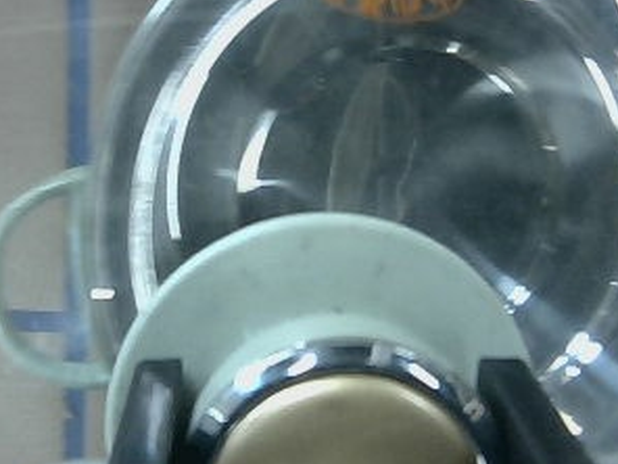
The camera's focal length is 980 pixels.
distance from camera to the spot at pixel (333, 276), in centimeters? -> 14.1 cm
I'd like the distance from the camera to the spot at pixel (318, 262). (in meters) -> 0.142 m
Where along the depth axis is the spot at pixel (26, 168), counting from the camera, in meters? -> 0.424 m
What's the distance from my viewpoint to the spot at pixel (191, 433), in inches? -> 5.1 in
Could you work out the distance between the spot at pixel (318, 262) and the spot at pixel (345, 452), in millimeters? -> 28 mm
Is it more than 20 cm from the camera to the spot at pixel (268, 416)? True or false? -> False
